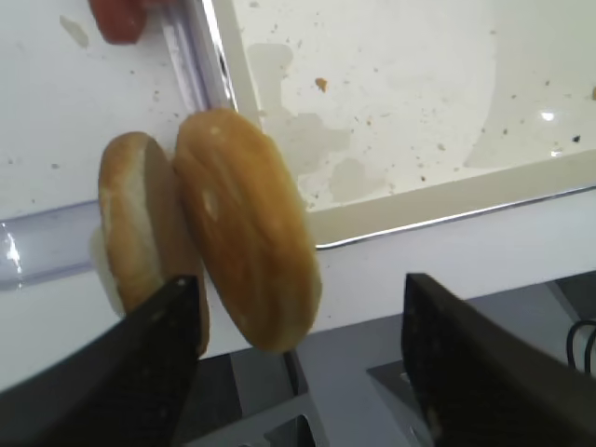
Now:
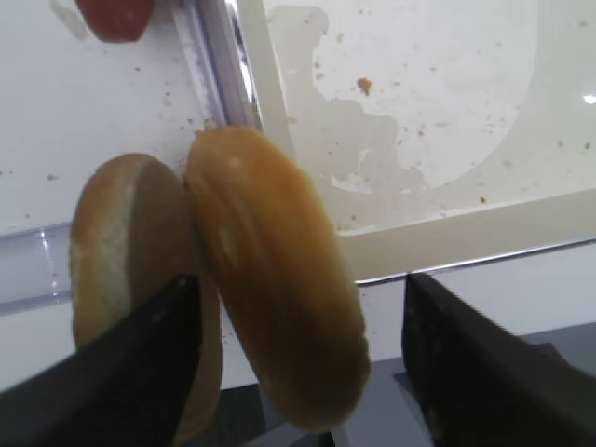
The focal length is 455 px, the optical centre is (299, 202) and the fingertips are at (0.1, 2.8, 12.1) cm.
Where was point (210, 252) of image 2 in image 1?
[195, 217]
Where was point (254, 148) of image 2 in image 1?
[231, 119]
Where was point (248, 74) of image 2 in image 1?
[225, 71]
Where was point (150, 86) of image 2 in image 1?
[141, 86]
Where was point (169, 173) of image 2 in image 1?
[162, 154]
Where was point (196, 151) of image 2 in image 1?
[184, 128]
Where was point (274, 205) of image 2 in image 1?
[248, 155]
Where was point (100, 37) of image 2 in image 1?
[105, 39]
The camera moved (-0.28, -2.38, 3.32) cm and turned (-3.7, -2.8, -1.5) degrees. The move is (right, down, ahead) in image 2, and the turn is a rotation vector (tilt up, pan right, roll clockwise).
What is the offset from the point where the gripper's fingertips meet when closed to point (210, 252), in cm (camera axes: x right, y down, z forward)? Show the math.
Same point in image 1: (195, 217)
Lens distortion: small
Corrected for the turn = (195, 217) rotated by (3.7, 2.8, 1.5) degrees = (218, 185)
Shift in y = 185 - 252 = -67 px
Pixels from centre = 185 - 202 = -17 px
Depth = (focal length * move down - pixels from centre * move ahead) / shift = (455 * (-2.38) - (-17) * 3.32) / (-67) = (-1082.9 - (-56.44)) / (-67) = -1026.46 / (-67) = 15.3 cm
Right of the camera = (x - centre x) * depth / focal length = (210 - 299) * 15.3 / 455 = -3.0 cm
Down from the camera = (y - centre y) * depth / focal length = (252 - 202) * 15.3 / 455 = 1.7 cm
Offset = (right, down, depth) - fingertips = (-3.0, 1.7, 15.3) - (0.1, 2.8, 12.1) = (-3.1, -1.1, 3.2) cm
Between the fingers? no
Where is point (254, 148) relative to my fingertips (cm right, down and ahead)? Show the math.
Same point in image 1: (231, 119)
Lens distortion: small
Corrected for the turn = (231, 119) rotated by (3.7, 2.8, 1.5) degrees = (255, 87)
Shift in y = 87 - 148 = -61 px
Pixels from centre = 87 - 202 = -115 px
Depth = (focal length * move down - pixels from centre * move ahead) / shift = (455 * (-2.38) - (-115) * 3.32) / (-61) = (-1082.9 - (-381.8)) / (-61) = -701.1 / (-61) = 11.5 cm
Right of the camera = (x - centre x) * depth / focal length = (254 - 299) * 11.5 / 455 = -1.1 cm
Down from the camera = (y - centre y) * depth / focal length = (148 - 202) * 11.5 / 455 = -1.4 cm
Offset = (right, down, depth) - fingertips = (-1.1, -1.4, 11.5) - (0.1, 2.8, 12.1) = (-1.2, -4.2, -0.6) cm
Between the fingers? no
